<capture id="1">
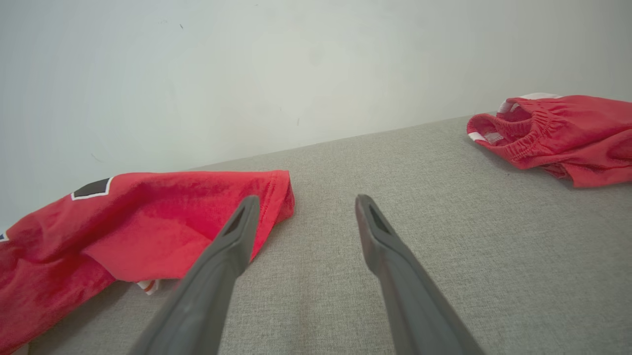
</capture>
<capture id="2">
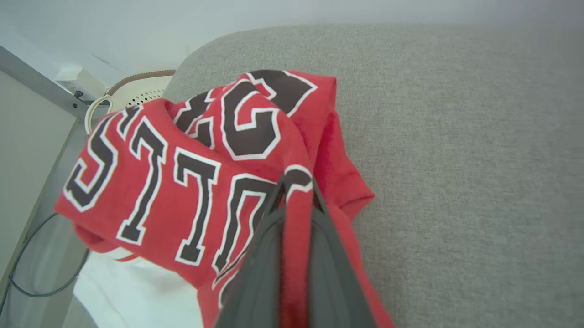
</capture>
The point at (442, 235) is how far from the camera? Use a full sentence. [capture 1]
The point at (442, 235) lies at roughly 19.2 cm from the camera.
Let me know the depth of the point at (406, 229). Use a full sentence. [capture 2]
The point at (406, 229) sits 12.0 cm from the camera.
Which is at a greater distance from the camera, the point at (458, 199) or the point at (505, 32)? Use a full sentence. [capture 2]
Of the pair the point at (458, 199) and the point at (505, 32), the one farther out is the point at (505, 32).
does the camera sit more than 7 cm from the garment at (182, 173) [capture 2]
yes
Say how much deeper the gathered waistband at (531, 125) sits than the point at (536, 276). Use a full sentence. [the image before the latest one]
The depth gap between the point at (536, 276) and the farther gathered waistband at (531, 125) is 7.2 cm.
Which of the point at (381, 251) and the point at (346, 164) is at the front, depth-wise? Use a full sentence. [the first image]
Between the point at (381, 251) and the point at (346, 164), the one that comes first in depth is the point at (381, 251).
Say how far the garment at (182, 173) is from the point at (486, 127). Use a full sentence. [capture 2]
The real-world distance between the garment at (182, 173) and the point at (486, 127) is approximately 18.4 cm.
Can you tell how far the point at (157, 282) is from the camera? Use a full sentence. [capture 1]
Seen from the camera, the point at (157, 282) lies at a depth of 20.0 cm.
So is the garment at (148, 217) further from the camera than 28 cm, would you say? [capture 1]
no
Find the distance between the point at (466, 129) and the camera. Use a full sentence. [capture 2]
The point at (466, 129) sits 13.8 cm from the camera.
